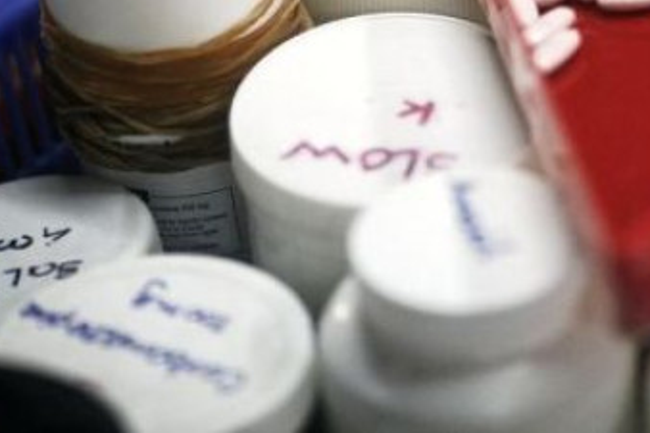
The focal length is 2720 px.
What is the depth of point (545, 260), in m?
0.493
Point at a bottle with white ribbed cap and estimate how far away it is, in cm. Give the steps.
Position in the image: (360, 129)
Edges: (249, 214), (491, 41)
Size in pixels = sqrt((491 - 249)^2 + (214 - 41)^2) = 297 px
Actual size ≈ 6.0 cm
Depth = focal length * actual size / size in pixels = 2720 * 6.0 / 297 = 54.9 cm
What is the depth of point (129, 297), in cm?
52.8
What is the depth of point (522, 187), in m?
0.511
